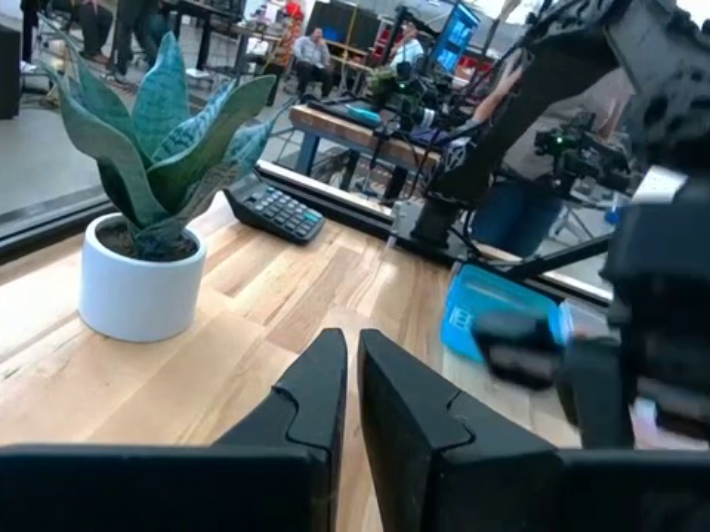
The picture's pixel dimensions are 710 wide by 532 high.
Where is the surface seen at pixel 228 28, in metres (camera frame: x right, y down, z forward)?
(-1.187, -2.218, 4.393)

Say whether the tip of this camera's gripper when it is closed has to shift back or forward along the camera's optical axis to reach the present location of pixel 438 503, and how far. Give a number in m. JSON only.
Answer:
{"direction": "back", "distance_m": 0.049}

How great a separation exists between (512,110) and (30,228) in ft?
1.805

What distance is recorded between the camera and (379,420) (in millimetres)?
85

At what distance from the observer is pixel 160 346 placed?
385mm

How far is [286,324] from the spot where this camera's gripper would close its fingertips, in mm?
379

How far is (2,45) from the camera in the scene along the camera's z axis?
2637 millimetres

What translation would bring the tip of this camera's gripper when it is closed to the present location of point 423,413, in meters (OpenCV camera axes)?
(0.009, 0.001, -0.041)

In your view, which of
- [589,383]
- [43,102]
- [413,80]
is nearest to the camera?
[589,383]

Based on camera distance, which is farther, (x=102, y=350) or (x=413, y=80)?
(x=413, y=80)

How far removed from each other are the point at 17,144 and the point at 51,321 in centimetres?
296.1

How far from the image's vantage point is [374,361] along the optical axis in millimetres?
88

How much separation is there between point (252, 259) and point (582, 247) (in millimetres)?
489

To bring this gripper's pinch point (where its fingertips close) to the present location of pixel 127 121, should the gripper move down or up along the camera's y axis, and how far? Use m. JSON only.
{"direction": "up", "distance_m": 0.118}

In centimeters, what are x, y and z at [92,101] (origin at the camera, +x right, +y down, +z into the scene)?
(-16.7, -10.5, 29.0)

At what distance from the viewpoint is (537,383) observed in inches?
10.90

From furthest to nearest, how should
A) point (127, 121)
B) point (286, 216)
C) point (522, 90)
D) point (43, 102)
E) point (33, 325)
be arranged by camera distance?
1. point (43, 102)
2. point (286, 216)
3. point (522, 90)
4. point (33, 325)
5. point (127, 121)

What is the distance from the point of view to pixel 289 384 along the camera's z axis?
7.5 cm

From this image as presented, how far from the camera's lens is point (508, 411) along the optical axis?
0.475m

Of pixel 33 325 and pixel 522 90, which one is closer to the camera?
pixel 33 325

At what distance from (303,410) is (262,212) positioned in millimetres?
622

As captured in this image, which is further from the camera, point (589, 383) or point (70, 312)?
point (70, 312)

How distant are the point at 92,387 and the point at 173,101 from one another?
240mm

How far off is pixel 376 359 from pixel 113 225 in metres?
0.366

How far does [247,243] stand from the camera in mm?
621

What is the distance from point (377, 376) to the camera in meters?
0.085

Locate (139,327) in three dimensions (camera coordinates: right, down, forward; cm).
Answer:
(-17.4, 5.0, 37.3)
